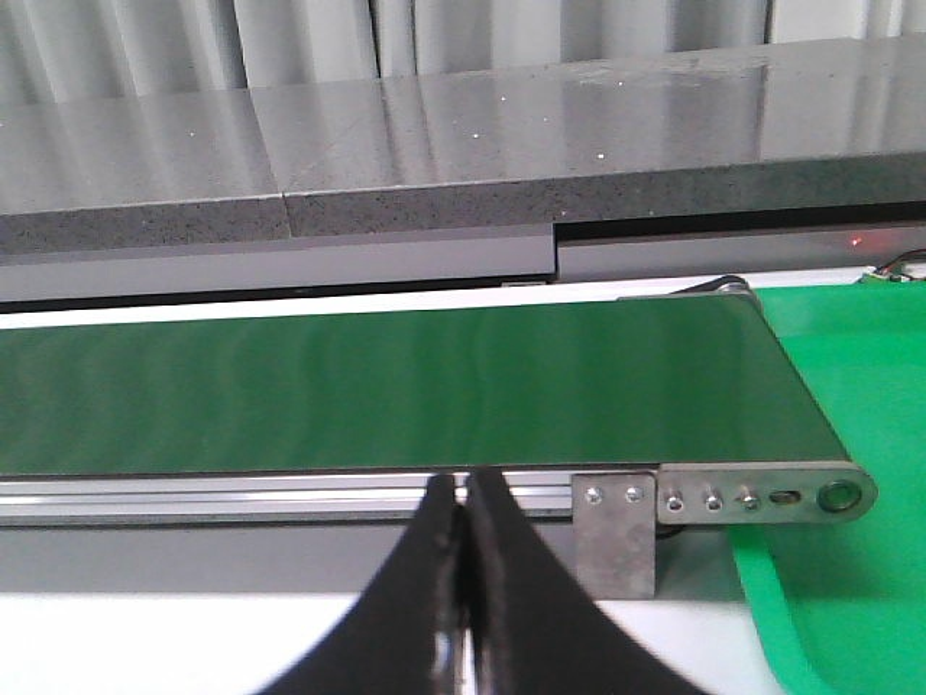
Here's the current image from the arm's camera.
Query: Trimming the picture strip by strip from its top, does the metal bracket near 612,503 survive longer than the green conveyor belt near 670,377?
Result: yes
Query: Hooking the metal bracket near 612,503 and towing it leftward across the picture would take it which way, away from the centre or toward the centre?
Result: toward the centre
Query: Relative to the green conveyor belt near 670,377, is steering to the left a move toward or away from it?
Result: away from
